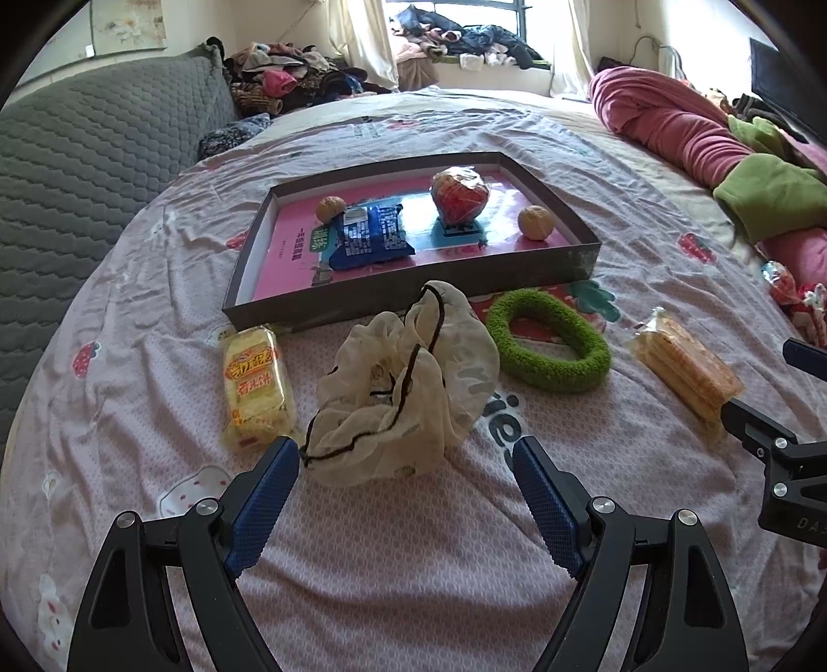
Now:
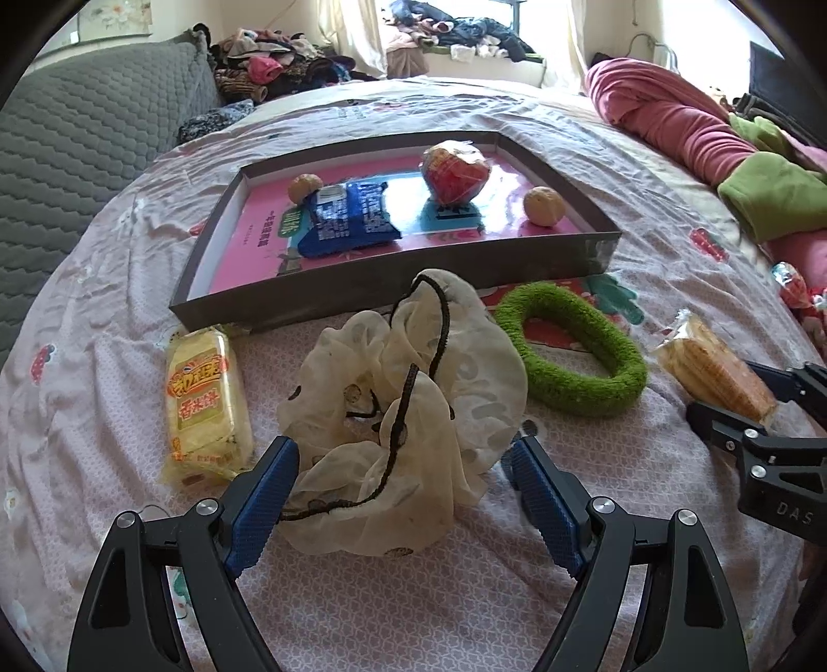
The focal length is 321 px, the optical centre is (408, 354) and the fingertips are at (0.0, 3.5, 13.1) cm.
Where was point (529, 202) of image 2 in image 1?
[522, 220]
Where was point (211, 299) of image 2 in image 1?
[257, 304]
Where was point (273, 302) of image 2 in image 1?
[308, 306]
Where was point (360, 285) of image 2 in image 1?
[380, 293]
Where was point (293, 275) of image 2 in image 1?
[325, 286]
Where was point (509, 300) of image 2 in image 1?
[499, 303]
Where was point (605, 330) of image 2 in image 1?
[577, 325]
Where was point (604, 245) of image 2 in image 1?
[586, 255]
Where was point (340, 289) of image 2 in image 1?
[365, 296]
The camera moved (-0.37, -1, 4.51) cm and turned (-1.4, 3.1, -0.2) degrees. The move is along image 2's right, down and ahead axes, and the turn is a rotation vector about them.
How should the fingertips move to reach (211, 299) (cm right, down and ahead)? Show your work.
In image 1: (257, 304)
Lens distortion: too large to triangulate
Estimated depth ≈ 15.4 cm
Right of the camera ≈ -11.1 cm
Down from the camera ≈ -3.1 cm
From the fingertips = (right, down, depth) - fingertips = (-11.1, -3.1, 15.4) - (0.0, 3.5, 13.1) = (-11.1, -6.6, 2.3) cm
Would closing now pinch that exact spot? no
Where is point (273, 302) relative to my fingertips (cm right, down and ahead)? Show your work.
In image 1: (308, 306)
Lens distortion: too large to triangulate
Estimated depth ≈ 16.6 cm
Right of the camera ≈ -7.6 cm
Down from the camera ≈ -2.9 cm
From the fingertips = (right, down, depth) - fingertips = (-7.6, -2.9, 16.6) - (0.0, 3.5, 13.1) = (-7.6, -6.4, 3.5) cm
Would closing now pinch that exact spot? no
